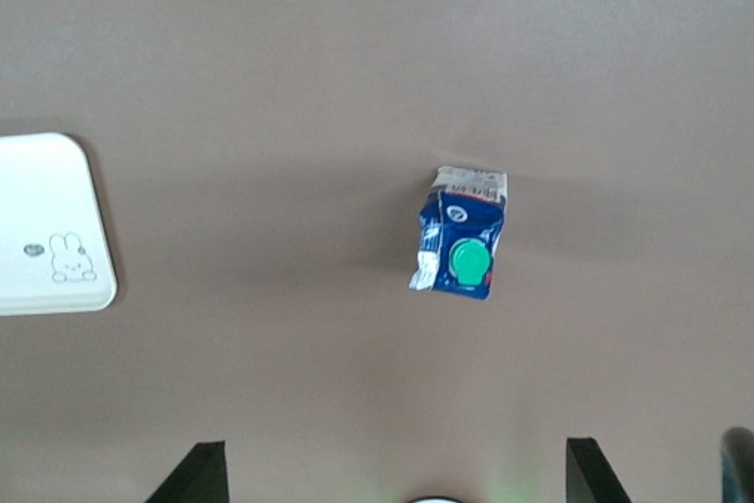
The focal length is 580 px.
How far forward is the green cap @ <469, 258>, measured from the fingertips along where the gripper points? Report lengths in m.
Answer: 0.289 m in the pointing direction.
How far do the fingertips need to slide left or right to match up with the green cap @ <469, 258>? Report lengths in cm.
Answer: Roughly 4.0 cm right for the green cap @ <469, 258>.
